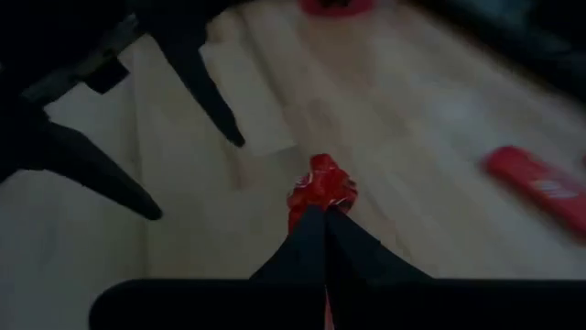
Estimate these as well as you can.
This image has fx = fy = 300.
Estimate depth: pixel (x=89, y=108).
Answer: Pixel (x=89, y=108) is at a depth of 0.317 m.
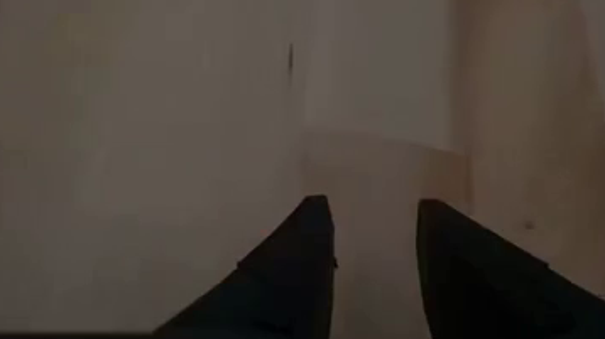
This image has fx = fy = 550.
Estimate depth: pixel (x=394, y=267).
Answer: Pixel (x=394, y=267) is at a depth of 0.128 m.
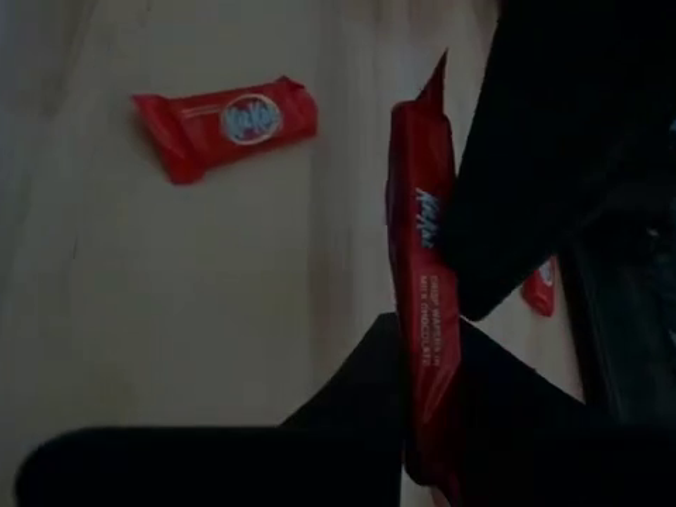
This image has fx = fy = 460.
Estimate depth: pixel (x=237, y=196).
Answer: Pixel (x=237, y=196) is at a depth of 0.212 m.
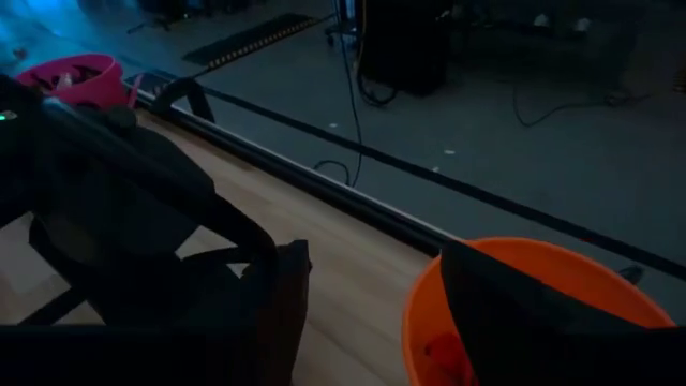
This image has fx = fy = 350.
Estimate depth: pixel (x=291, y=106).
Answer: Pixel (x=291, y=106) is at a depth of 2.329 m.
